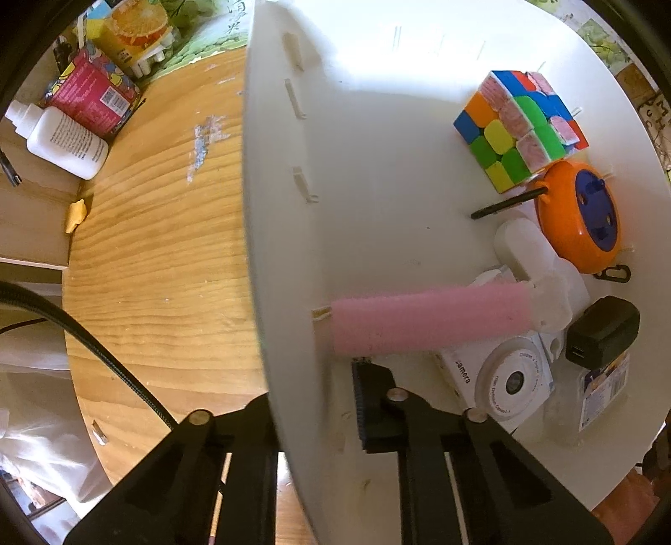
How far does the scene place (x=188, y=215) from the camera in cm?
36.7

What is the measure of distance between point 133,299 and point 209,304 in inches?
6.82

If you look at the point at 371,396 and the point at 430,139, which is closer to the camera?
the point at 371,396

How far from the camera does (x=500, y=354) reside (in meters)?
0.270

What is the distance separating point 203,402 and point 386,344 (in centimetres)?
31.2

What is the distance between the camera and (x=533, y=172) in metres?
0.243

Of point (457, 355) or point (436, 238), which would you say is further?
point (436, 238)

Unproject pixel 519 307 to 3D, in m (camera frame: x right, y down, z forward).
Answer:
(0.192, 0.028, 0.217)

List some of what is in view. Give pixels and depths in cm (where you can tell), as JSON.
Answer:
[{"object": "white bin", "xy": [268, 234]}, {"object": "colour cube", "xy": [520, 127], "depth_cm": 21.9}, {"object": "white bottle", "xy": [63, 138]}, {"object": "black charger", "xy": [602, 333]}, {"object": "pink roller", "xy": [427, 320], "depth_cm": 23.4}, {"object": "red packet", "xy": [92, 94]}]

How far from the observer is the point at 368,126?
0.357 m

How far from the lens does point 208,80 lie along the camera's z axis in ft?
1.290

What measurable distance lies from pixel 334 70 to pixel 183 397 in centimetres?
64.5

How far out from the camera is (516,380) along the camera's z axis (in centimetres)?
26.3

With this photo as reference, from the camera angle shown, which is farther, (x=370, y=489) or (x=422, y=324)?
(x=370, y=489)

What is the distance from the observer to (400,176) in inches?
13.74

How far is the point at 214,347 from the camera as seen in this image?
1.150 feet

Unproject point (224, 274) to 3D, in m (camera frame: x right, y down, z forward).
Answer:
(-0.163, -0.009, 0.358)

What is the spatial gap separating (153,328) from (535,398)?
2.030 ft
